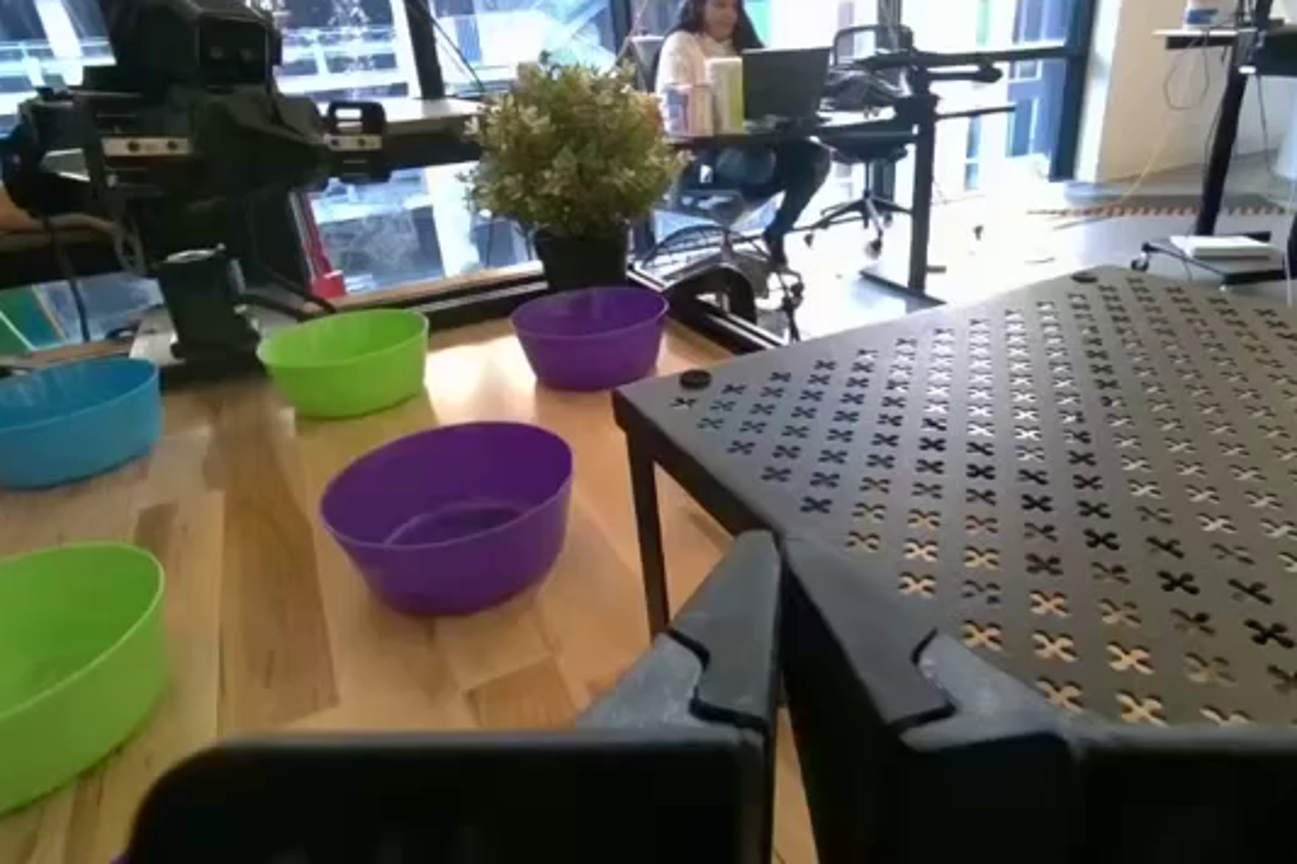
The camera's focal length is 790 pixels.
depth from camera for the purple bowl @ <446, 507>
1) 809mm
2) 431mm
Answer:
2
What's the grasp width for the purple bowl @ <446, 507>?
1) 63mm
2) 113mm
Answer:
2
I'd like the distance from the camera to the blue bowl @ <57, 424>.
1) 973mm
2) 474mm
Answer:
2
